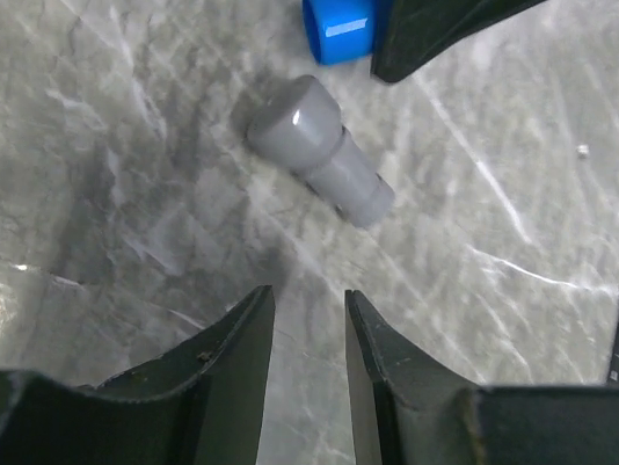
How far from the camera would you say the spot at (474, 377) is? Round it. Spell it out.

Nine inches.

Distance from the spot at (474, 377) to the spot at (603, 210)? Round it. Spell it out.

Six inches.

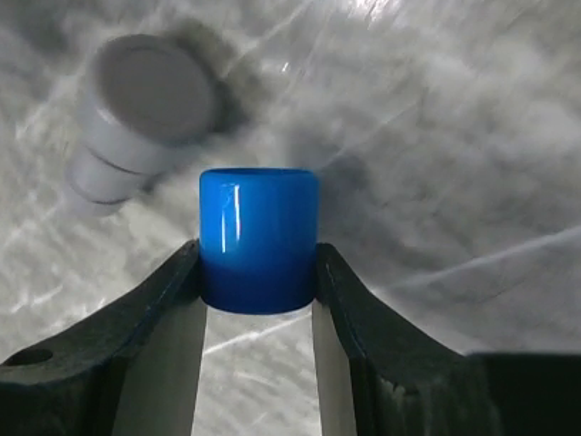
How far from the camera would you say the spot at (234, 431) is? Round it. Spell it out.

Nine inches.

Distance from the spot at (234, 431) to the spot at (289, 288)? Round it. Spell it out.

Five inches.

